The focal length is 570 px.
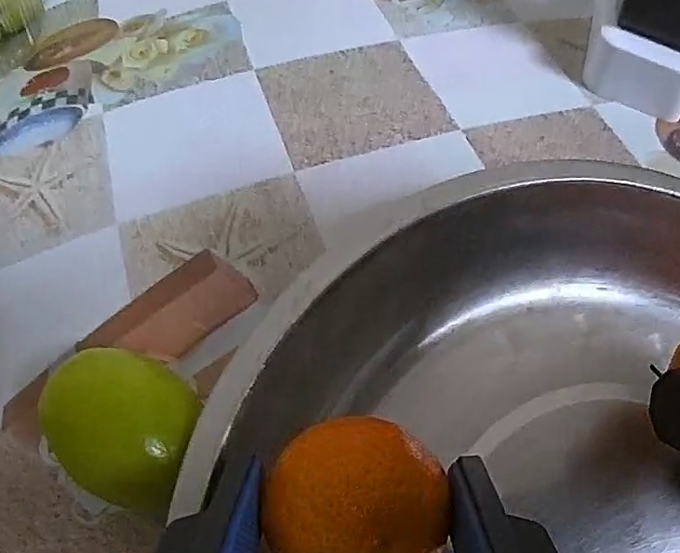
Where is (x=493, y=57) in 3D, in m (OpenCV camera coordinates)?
(0.069, -0.100, 0.241)

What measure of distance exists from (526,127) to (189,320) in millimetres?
150

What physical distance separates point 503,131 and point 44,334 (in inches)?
7.38

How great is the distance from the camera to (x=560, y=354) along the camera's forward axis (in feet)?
0.551

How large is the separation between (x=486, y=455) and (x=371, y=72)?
16.2 centimetres

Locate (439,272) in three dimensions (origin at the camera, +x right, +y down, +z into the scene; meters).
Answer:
(0.029, -0.001, 0.164)

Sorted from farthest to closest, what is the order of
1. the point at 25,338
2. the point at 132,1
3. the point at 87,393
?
the point at 132,1 → the point at 25,338 → the point at 87,393

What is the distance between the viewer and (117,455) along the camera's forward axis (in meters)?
0.126

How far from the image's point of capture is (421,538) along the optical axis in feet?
0.333

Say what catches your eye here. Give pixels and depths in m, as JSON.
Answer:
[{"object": "green apple", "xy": [116, 427], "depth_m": 0.128}, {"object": "tangerine", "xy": [356, 506], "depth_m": 0.100}, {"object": "big steel bowl", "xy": [535, 260], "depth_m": 0.173}]

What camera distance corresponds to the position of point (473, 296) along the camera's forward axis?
171 mm

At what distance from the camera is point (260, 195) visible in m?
0.201

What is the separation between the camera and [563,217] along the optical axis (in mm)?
167

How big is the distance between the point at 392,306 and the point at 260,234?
58 mm

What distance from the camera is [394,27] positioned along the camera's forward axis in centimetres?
25.0

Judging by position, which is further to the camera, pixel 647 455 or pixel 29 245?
pixel 29 245

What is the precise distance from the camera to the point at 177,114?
22.3 cm

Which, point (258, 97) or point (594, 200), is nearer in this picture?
point (594, 200)
